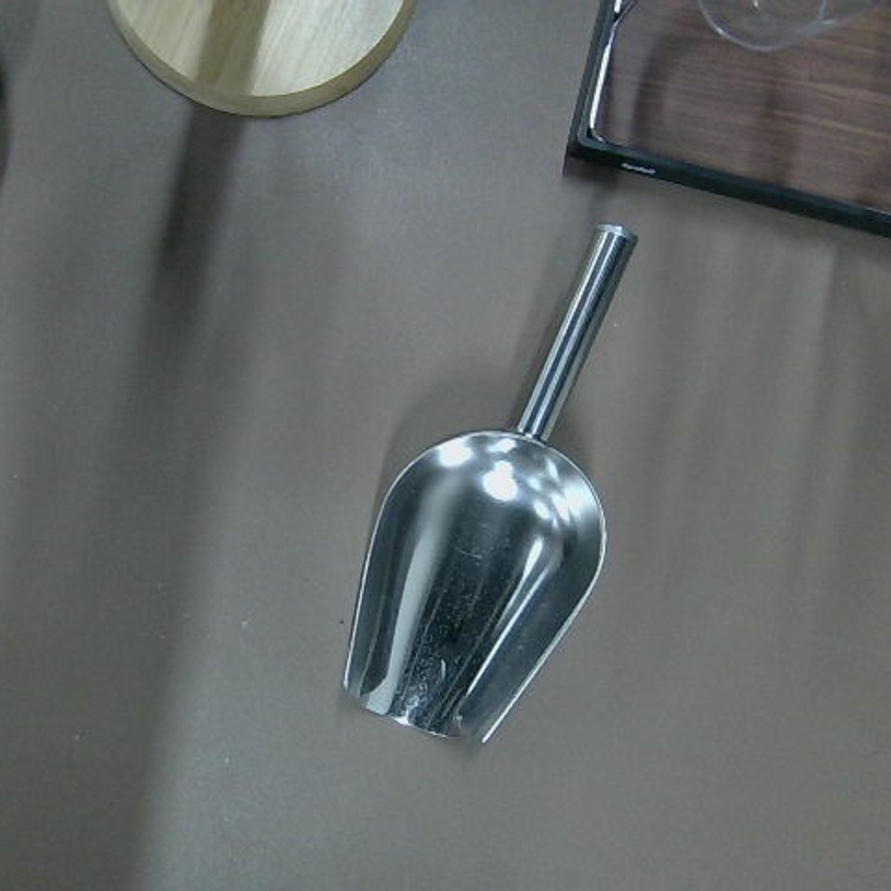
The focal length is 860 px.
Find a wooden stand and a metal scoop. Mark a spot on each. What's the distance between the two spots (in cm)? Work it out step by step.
Wooden stand: at (245, 56), depth ≈ 39.1 cm
Metal scoop: at (489, 537), depth ≈ 37.7 cm
Difference in the image plane ≈ 24.3 cm
Depth difference = 39.1 - 37.7 = 1.4 cm
Total distance = √(difference in the image plane² + depth difference²) = √(24.3² + 1.4²) = 24.3 cm
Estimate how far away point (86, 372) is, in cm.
39.8
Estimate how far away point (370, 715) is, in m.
0.40
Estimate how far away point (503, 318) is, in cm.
40.6
